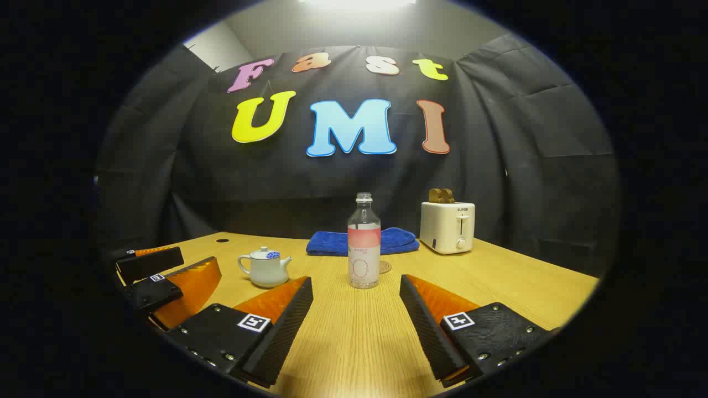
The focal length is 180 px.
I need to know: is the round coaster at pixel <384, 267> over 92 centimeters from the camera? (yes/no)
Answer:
no
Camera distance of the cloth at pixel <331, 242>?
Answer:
52.9 centimeters
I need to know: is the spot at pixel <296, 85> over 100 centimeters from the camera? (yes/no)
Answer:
no
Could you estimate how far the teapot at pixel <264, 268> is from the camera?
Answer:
26.1 centimeters
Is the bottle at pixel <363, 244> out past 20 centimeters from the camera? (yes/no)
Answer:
yes
